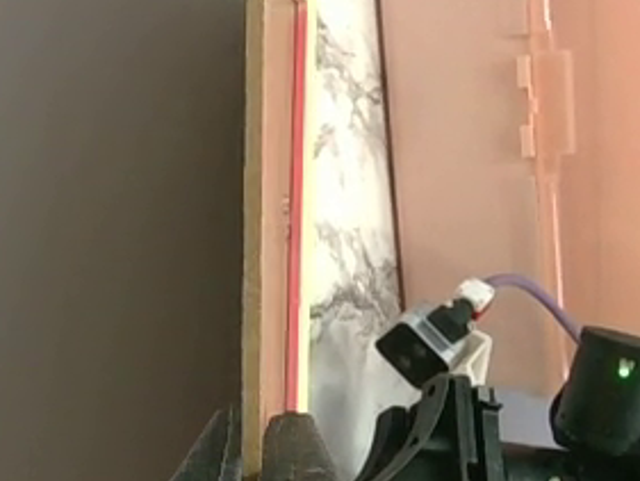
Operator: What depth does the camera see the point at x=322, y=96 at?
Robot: 53.3 cm
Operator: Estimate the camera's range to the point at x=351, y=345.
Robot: 56.2 cm
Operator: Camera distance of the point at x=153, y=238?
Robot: 33.5 cm
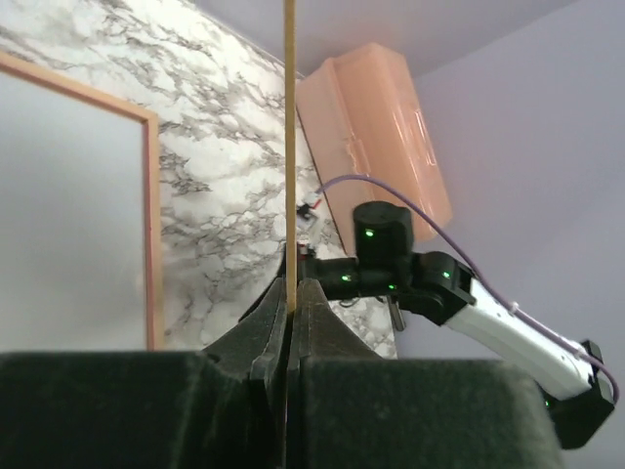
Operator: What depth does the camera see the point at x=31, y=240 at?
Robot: 38.5 cm
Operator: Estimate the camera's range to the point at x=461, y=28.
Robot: 84.2 cm
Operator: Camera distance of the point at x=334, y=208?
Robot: 85.9 cm
